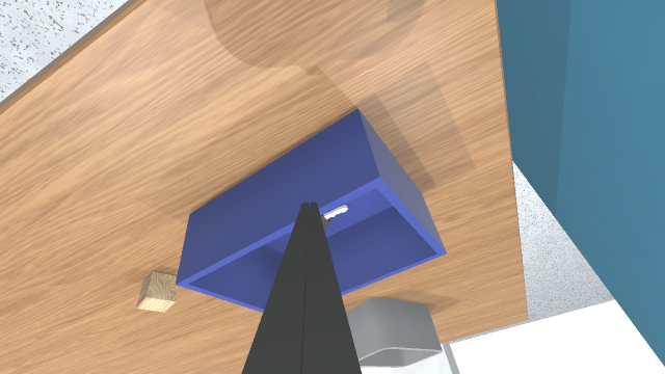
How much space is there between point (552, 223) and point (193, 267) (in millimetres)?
2363

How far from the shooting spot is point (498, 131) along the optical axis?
23.4cm

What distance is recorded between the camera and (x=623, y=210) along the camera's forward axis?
44.8 centimetres

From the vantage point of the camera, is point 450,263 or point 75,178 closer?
point 75,178

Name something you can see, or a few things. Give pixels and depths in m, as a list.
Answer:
- block [158,292]: 0.305 m
- bin [275,205]: 0.198 m

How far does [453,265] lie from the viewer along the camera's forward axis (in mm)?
400

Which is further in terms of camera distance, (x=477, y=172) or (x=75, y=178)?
(x=477, y=172)

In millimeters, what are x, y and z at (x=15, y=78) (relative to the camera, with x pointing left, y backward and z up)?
(923, -917, 316)

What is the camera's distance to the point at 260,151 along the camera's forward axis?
8.54 inches

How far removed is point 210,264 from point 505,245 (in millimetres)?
335

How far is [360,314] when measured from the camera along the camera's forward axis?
450mm

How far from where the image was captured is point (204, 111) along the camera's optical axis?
18.8cm

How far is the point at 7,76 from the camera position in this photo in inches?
35.82

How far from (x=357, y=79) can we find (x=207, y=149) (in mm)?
108

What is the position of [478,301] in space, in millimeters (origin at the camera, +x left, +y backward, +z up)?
(-241, -520, -189)

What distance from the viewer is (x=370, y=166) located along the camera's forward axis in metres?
0.169

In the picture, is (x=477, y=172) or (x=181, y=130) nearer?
(x=181, y=130)

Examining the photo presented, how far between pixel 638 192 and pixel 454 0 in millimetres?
415
